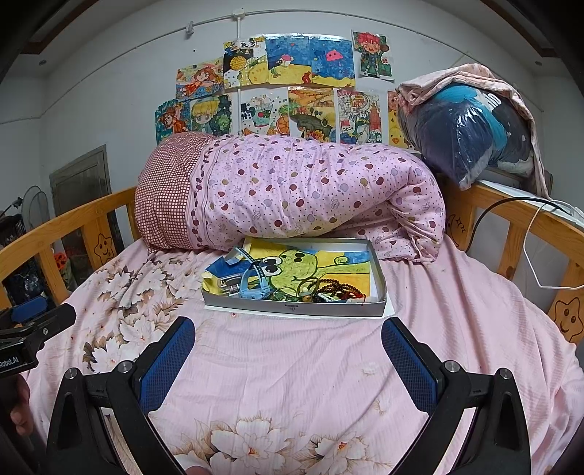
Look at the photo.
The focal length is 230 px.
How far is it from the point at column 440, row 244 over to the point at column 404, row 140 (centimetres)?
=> About 99.1 cm
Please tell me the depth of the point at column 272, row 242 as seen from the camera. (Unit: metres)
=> About 0.612 m
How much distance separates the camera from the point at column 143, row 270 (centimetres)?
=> About 51.7 cm
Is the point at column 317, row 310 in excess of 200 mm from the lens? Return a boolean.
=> True
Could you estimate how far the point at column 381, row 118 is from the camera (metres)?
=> About 1.060 m
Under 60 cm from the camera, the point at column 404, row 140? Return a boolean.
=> False
